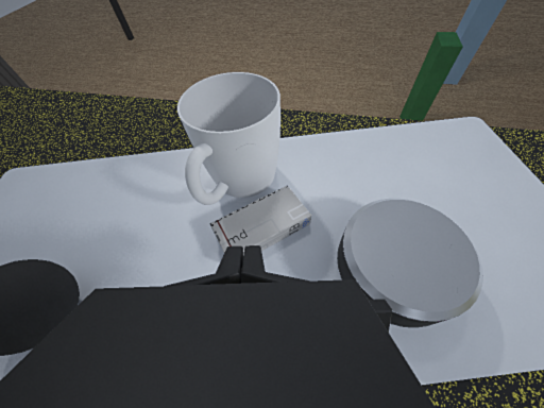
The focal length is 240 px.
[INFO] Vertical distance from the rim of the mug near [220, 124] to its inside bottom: 3.1 inches
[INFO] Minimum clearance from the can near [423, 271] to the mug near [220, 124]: 3.1 inches
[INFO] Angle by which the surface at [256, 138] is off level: 89°
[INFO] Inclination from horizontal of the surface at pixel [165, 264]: 0°
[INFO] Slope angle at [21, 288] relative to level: 38°
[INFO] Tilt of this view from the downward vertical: 34°
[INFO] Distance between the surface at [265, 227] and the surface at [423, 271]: 4.3 inches
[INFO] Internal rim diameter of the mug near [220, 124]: 2.9 inches
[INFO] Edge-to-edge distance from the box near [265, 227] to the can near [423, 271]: 1.1 inches
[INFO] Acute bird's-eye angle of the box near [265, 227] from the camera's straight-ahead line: 65°
